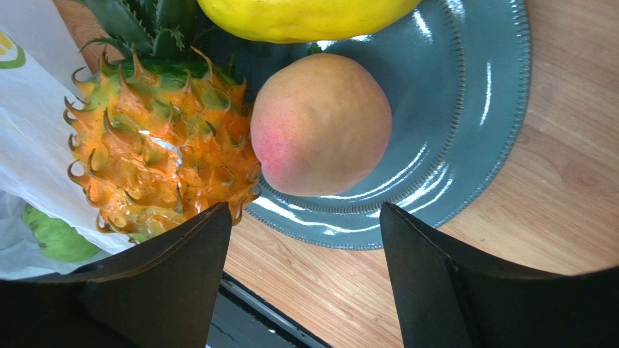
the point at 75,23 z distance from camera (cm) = 27
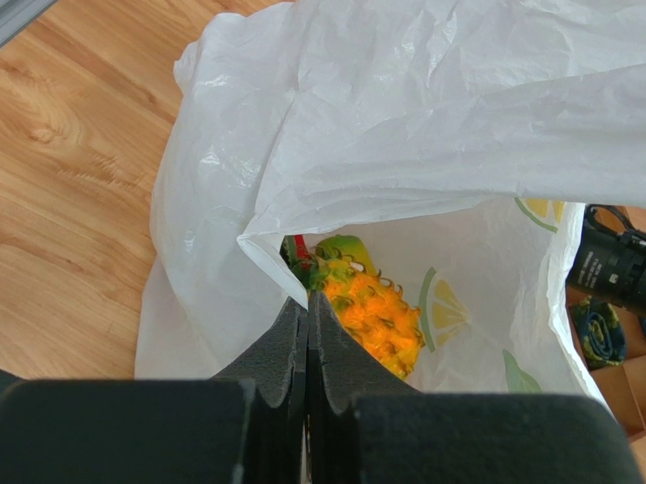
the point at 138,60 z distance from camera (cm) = 41
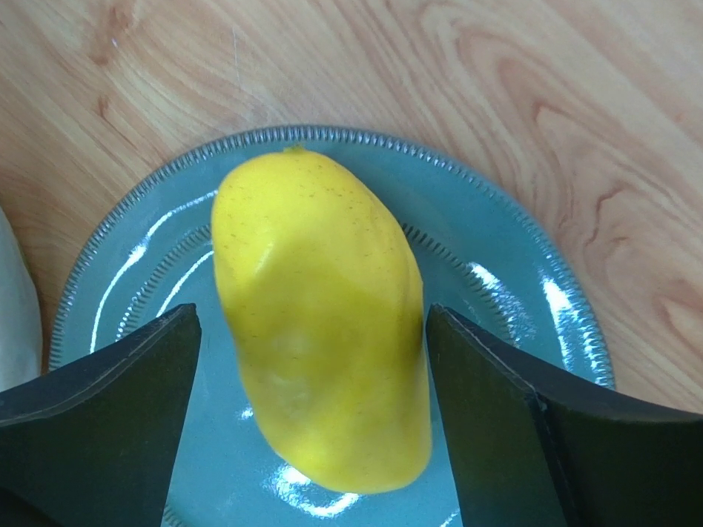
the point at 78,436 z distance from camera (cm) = 7
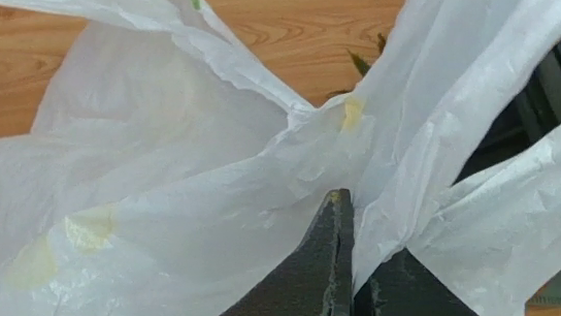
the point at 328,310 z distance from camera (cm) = 9
